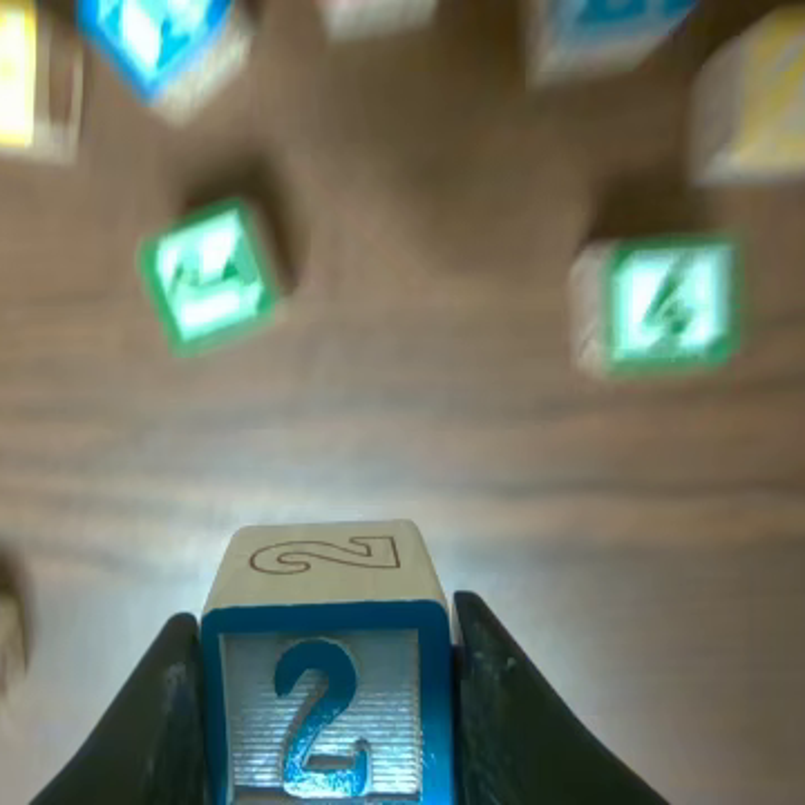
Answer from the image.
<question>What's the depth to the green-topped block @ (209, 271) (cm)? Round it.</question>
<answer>19 centimetres from the camera.</answer>
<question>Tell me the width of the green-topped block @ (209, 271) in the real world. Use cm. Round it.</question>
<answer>Probably around 3 centimetres.</answer>
